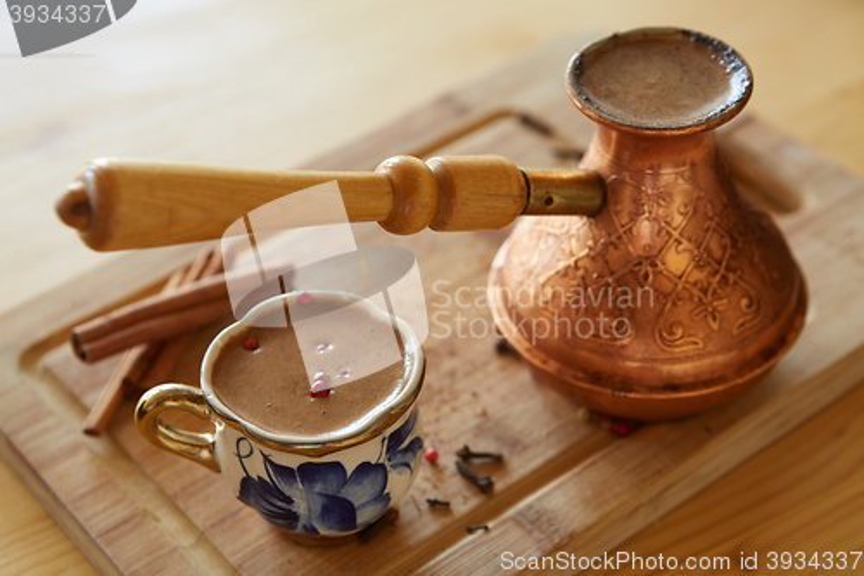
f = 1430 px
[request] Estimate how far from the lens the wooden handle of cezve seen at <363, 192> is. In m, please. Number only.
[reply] 0.374
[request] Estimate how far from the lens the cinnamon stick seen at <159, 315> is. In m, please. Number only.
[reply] 0.492
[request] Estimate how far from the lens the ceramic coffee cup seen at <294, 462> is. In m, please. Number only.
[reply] 0.394
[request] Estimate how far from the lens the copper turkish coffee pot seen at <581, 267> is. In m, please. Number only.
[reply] 0.440
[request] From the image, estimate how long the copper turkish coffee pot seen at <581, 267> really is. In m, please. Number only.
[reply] 0.219
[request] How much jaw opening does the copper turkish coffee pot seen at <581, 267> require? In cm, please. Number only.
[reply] 9.8
